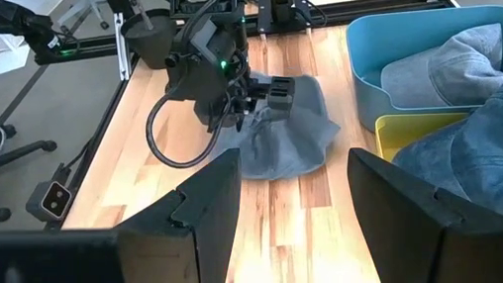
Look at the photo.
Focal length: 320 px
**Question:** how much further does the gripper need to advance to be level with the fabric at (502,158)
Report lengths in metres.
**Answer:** About 0.213 m along the axis.

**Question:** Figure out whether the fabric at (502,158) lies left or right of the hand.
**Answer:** I'd say right.

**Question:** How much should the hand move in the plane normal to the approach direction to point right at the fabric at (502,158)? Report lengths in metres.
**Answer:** Move the gripper 0.248 m to the right and 0.124 m down.

